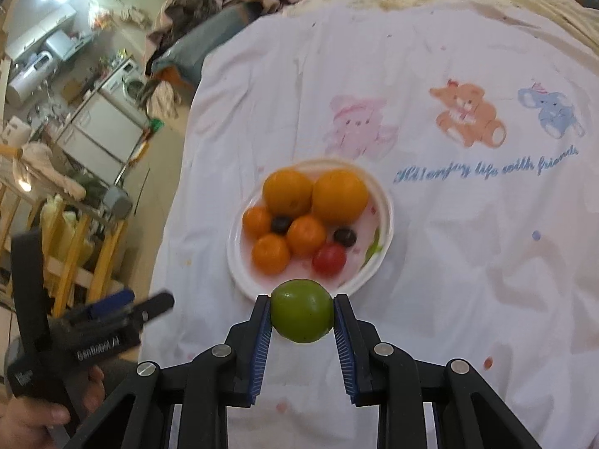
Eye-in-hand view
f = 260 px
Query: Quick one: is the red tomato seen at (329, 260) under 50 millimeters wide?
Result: Yep.
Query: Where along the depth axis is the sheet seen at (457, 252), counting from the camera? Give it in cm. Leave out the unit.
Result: 21.5
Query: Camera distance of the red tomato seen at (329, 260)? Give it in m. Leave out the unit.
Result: 0.255
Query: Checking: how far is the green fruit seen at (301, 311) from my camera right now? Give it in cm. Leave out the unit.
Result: 11.0
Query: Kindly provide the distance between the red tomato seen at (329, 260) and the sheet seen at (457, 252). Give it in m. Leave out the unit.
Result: 0.130
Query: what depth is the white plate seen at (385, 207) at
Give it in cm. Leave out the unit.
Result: 26.1
